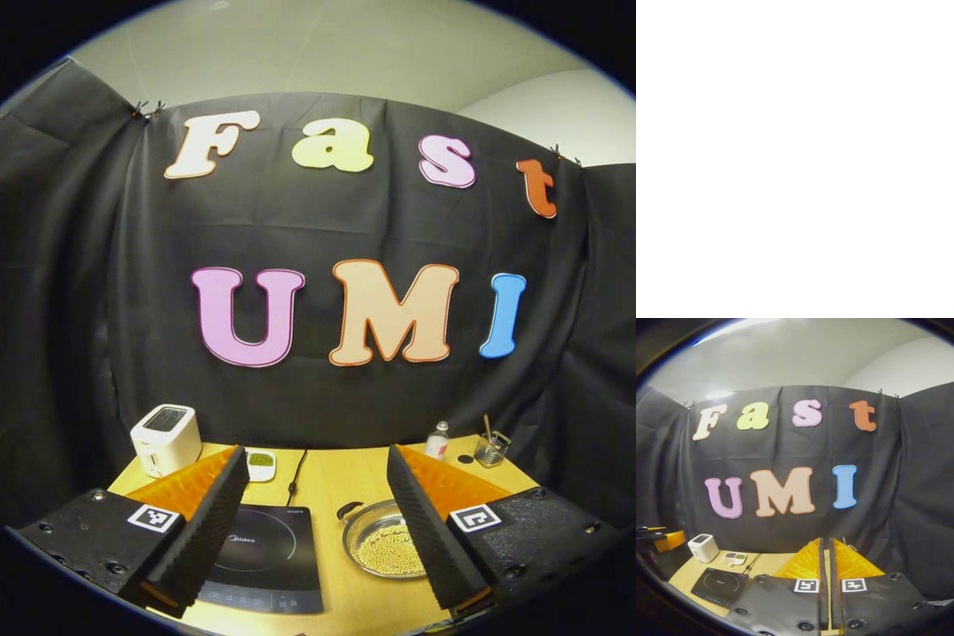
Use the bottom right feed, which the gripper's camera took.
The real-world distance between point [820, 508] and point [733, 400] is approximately 1043 millimeters.
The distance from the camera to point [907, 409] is 721 millimeters.
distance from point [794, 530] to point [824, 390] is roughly 1143 millimeters
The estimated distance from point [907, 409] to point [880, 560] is 1417 millimeters.
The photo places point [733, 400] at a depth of 807 millimeters.
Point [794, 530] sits 853 millimeters from the camera.
